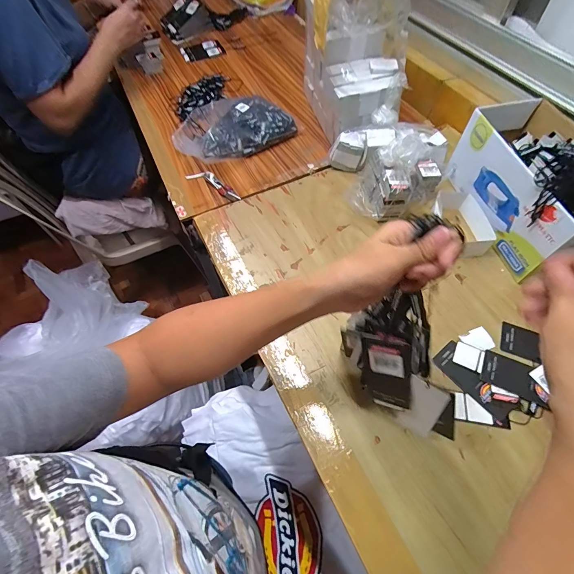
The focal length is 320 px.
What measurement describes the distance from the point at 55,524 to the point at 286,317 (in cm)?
19.1

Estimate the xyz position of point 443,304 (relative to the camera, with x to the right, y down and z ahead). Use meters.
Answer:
(0.247, 0.027, 0.504)

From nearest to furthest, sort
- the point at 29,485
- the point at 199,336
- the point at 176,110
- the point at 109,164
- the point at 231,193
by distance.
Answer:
1. the point at 29,485
2. the point at 199,336
3. the point at 231,193
4. the point at 176,110
5. the point at 109,164

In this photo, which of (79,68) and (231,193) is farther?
(79,68)

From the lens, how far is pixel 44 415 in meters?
0.21

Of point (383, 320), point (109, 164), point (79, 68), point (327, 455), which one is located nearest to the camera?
point (383, 320)

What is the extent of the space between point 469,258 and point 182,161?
60.8 cm

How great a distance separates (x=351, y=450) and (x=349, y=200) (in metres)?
0.41

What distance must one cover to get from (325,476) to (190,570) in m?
0.20

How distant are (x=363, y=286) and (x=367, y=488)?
278 mm

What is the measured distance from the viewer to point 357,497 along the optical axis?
0.38 meters

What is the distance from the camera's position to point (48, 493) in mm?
186

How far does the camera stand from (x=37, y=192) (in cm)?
99.3

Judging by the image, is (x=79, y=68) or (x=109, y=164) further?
(x=109, y=164)

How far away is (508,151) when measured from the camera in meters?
0.49

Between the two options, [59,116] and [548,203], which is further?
[59,116]

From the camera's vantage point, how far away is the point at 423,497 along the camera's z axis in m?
0.37

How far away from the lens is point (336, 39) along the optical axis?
1.900ft

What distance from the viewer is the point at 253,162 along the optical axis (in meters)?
0.71

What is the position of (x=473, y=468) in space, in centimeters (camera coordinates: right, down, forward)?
(22.6, 21.9, 38.7)

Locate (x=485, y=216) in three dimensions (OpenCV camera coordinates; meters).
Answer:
(0.346, -0.123, 0.557)

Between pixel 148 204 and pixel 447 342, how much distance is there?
926mm

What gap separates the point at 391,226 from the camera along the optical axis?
246 mm
